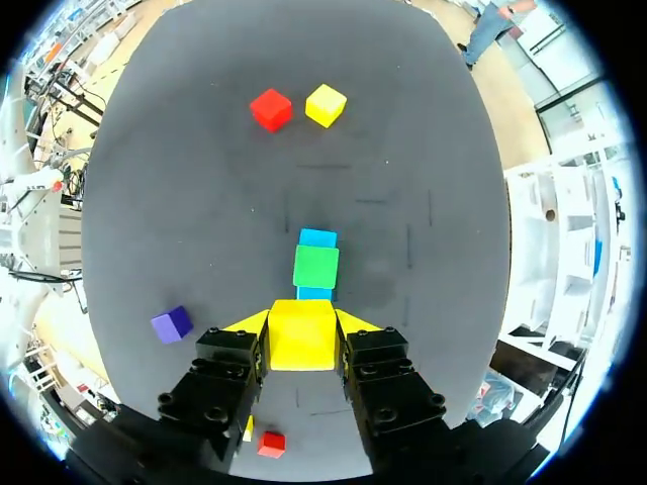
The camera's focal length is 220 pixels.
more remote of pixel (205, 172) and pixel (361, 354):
pixel (205, 172)
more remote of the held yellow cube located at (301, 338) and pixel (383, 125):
pixel (383, 125)
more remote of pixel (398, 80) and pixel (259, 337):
pixel (398, 80)
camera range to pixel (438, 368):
0.211 metres
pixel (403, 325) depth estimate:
0.210 metres
